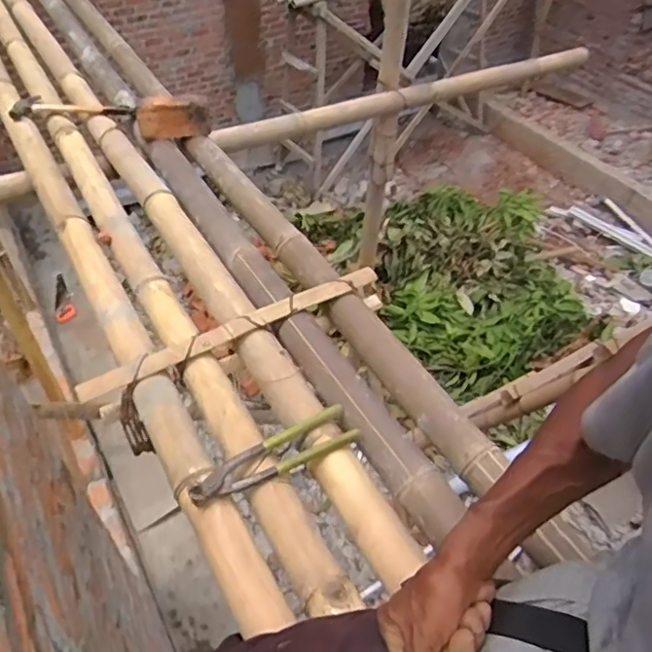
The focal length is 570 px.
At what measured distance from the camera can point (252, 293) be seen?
952 millimetres

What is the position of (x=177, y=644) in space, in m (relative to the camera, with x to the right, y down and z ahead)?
(-0.654, 1.403, 2.500)

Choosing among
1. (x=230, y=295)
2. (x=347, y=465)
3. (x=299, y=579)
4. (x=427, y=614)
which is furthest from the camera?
(x=230, y=295)

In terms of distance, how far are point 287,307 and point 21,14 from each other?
172.8 centimetres

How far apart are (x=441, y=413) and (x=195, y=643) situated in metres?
2.32

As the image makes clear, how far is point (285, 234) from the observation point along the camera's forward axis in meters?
1.04

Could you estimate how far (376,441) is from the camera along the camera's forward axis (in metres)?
0.74

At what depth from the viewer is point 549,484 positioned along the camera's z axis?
1.520 ft

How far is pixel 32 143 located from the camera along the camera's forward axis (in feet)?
4.16

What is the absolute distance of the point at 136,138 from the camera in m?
1.36

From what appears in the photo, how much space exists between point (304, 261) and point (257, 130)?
2.222ft

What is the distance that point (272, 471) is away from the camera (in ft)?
2.29

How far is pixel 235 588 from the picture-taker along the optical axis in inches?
24.69

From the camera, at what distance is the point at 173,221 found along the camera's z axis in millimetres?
1068

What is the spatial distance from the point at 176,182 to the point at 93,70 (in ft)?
2.31

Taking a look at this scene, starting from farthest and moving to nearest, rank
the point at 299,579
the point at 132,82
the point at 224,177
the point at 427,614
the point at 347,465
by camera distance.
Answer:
the point at 132,82, the point at 224,177, the point at 347,465, the point at 299,579, the point at 427,614

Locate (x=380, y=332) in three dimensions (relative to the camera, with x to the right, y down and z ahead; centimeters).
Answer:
(8.4, 1.0, 86.5)

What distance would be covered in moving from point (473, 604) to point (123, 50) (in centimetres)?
176.0

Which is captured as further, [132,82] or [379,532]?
[132,82]

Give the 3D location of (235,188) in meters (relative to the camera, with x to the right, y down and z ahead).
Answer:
(-0.191, -0.288, 1.189)

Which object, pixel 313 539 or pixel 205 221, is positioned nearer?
pixel 313 539

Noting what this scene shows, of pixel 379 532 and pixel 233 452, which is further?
pixel 233 452

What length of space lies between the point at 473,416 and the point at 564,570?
5.415ft
